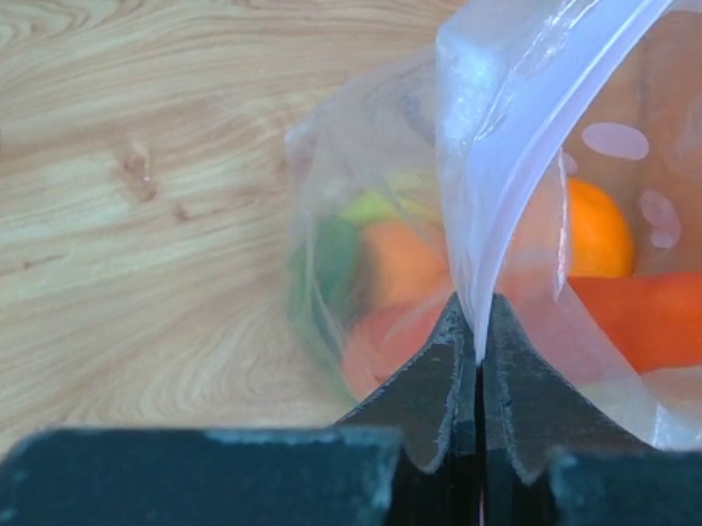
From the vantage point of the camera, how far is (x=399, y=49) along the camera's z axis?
0.385 meters

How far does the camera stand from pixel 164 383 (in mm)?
361

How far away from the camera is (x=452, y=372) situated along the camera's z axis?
0.322ft

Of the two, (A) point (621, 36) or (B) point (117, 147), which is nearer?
(A) point (621, 36)

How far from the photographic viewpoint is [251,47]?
1.271 ft

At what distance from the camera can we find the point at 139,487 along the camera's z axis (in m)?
0.036

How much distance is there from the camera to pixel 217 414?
358mm

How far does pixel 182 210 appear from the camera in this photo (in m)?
0.374

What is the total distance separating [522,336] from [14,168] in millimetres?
338

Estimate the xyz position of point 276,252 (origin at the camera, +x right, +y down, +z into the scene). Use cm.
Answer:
(-3.7, -0.6, 36.9)

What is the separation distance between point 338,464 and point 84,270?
0.360 metres

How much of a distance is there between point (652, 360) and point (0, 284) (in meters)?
0.323

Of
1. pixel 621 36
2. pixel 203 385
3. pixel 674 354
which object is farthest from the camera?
pixel 203 385

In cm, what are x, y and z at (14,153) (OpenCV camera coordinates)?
(-16.9, -5.7, 38.2)

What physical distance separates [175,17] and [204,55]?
2.8 centimetres

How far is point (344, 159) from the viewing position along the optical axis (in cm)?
36.9

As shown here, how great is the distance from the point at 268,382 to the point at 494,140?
0.873ft

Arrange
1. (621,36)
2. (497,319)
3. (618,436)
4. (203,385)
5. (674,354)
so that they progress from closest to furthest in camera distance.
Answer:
(618,436)
(621,36)
(497,319)
(674,354)
(203,385)

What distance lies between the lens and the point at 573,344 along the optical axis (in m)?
0.160

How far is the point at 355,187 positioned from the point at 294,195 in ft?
0.111

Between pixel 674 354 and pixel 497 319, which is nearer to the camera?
pixel 497 319

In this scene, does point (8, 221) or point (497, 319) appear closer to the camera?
point (497, 319)

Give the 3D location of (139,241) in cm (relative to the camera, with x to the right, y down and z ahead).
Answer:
(-10.5, -1.1, 37.2)
